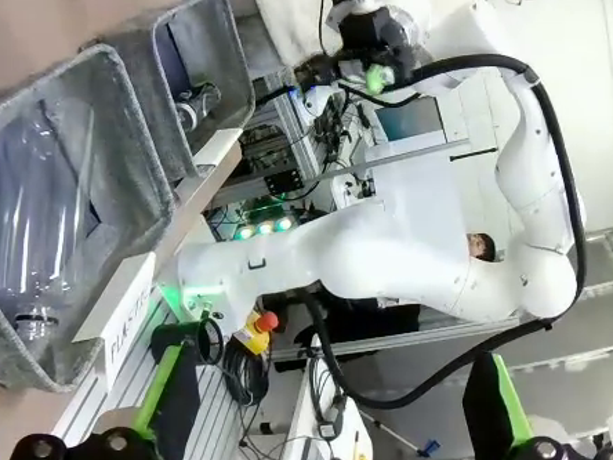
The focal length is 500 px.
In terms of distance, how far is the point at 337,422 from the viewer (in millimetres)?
1258

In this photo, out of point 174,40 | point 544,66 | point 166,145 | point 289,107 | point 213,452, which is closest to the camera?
point 166,145

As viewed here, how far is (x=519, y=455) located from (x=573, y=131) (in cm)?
380.9

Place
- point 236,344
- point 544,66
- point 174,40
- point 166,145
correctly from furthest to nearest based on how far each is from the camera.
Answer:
point 544,66
point 236,344
point 174,40
point 166,145

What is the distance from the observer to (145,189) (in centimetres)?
55.7

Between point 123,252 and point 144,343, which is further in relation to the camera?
point 144,343

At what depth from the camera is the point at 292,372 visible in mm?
1225

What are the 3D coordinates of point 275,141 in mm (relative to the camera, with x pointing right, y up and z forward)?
(-133, 379, 2125)

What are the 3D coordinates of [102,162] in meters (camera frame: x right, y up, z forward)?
(-0.234, 0.079, 0.541)

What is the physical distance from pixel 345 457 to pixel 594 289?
3.234 meters

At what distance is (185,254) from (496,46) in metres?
0.664

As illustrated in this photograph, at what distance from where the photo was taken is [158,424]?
0.341 ft

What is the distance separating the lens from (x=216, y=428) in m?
0.953

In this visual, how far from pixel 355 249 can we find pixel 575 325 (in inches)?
132.91

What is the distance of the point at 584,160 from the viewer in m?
3.388

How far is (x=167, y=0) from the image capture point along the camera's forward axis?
0.803 m

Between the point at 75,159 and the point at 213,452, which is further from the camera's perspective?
the point at 213,452

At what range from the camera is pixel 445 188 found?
183.1cm

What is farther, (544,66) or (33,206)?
(544,66)

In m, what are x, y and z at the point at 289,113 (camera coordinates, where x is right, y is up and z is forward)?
(-0.065, 0.442, 1.874)

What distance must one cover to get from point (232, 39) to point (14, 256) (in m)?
0.537

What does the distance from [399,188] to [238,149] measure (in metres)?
1.091

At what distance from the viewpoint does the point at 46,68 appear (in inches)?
20.06
